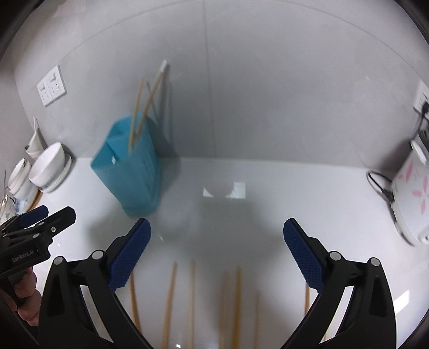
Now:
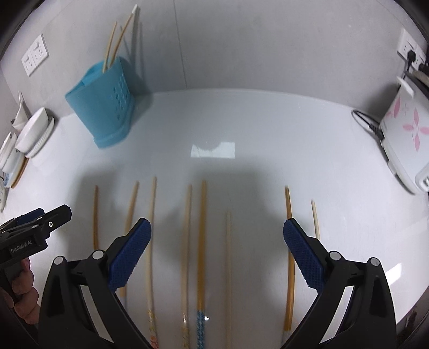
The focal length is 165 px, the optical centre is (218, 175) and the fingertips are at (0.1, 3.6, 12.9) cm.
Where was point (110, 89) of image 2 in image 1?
[141, 163]
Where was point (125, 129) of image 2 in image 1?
[154, 202]
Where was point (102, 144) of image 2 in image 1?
[130, 213]
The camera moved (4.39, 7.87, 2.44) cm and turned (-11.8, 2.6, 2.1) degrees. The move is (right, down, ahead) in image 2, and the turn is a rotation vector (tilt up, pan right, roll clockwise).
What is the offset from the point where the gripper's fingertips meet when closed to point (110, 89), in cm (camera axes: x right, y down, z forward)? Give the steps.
Same point in image 1: (141, 163)
Lens distortion: too large to triangulate
Estimated depth ≈ 20.3 cm
Right of the camera ≈ -18.1 cm
Down from the camera ≈ -14.4 cm
From the fingertips = (right, down, depth) - fingertips = (-18.1, -14.4, 20.3) - (0.1, 3.6, 12.9) = (-18.2, -18.0, 7.4) cm
Between the fingers? no
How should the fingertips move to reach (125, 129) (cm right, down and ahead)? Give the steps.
Same point in image 1: (154, 202)
Lens distortion: too large to triangulate
Estimated depth ≈ 26.4 cm
Right of the camera ≈ -17.5 cm
Down from the camera ≈ -8.5 cm
From the fingertips = (right, down, depth) - fingertips = (-17.5, -8.5, 26.4) - (0.1, 3.6, 12.9) = (-17.6, -12.1, 13.5) cm
Between the fingers? no
